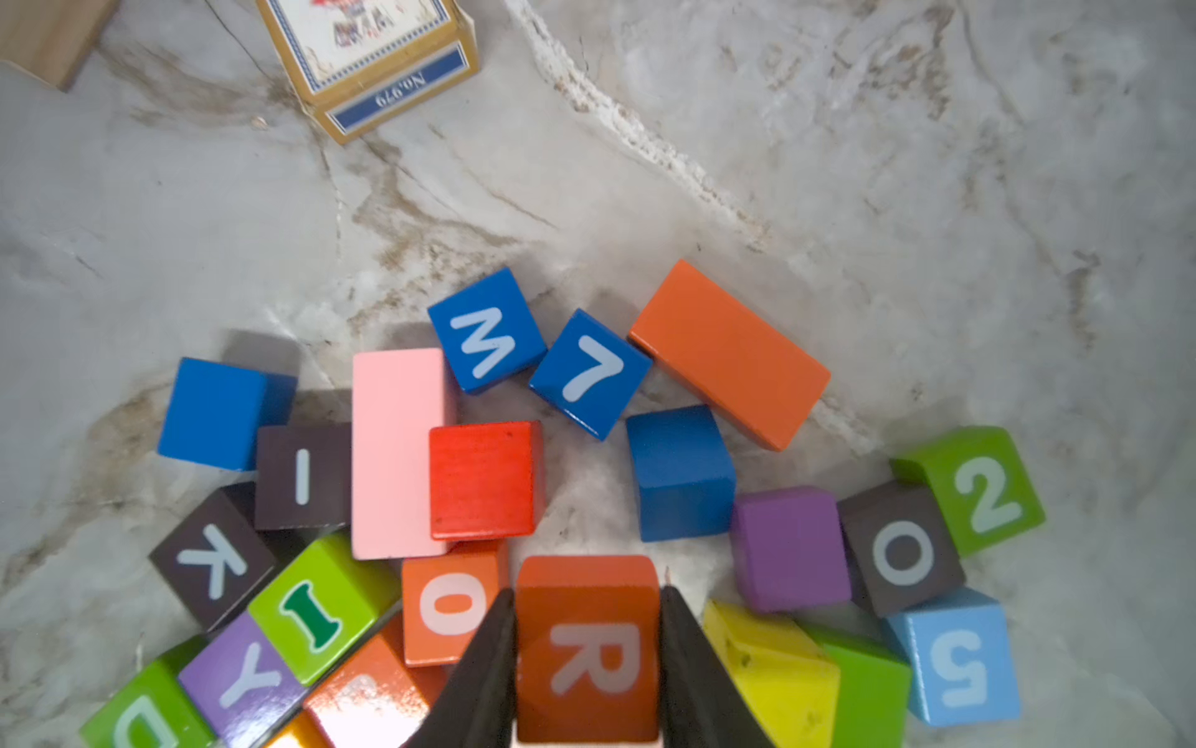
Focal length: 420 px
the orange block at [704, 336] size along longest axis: 5.9 centimeters
